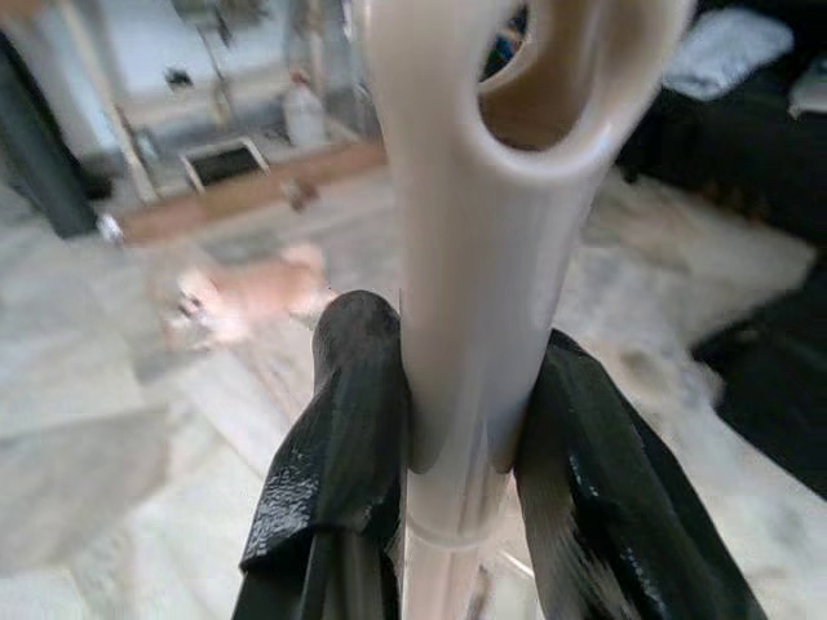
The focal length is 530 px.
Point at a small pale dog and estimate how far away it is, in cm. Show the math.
Pixel: (222, 302)
Edges: (176, 313), (325, 281)
Apparent size = sqrt((325 - 176)^2 + (313 - 281)^2) = 152 px
Actual size: about 35.9 cm
Depth = focal length * actual size / apparent size = 530 * 35.9 / 152 = 125.2 cm
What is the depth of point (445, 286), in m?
0.06
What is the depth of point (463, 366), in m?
0.07
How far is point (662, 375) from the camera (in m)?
1.04
